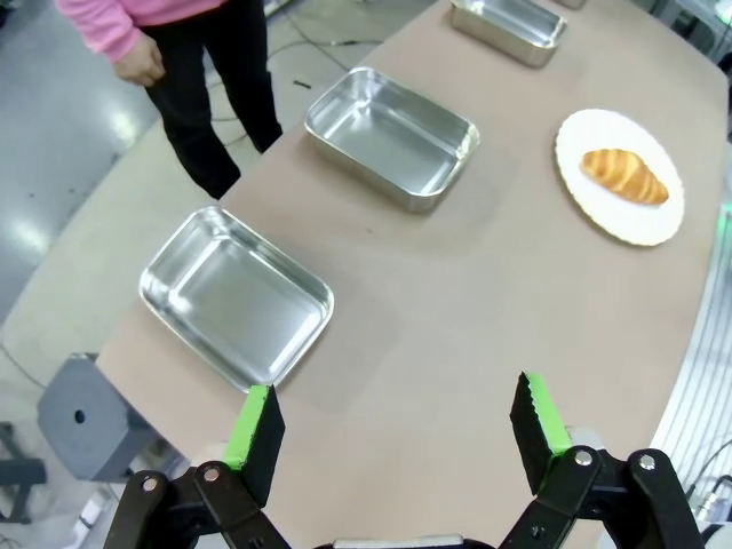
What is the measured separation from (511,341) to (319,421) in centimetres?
22.2

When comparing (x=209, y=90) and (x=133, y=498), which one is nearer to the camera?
(x=133, y=498)

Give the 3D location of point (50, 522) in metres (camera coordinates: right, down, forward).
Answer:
(-1.209, 0.926, 1.051)

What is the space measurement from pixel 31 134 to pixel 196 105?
152.4cm

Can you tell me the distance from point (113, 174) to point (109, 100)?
0.501 meters

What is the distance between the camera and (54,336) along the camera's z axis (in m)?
1.283

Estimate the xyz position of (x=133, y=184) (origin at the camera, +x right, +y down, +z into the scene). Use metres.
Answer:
(-0.954, -0.393, 1.486)

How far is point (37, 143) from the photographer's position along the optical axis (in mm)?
1554

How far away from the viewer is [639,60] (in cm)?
59.9

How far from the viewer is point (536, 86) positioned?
0.553 m

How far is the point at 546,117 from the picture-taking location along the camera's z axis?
0.533 metres

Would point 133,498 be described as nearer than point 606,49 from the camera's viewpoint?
Yes

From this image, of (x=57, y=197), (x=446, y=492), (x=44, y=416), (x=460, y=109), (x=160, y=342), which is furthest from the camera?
(x=57, y=197)

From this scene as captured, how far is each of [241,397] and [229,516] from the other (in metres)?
0.348

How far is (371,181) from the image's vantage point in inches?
18.20

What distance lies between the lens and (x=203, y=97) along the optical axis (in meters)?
0.936

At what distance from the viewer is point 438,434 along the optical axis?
1.312 feet
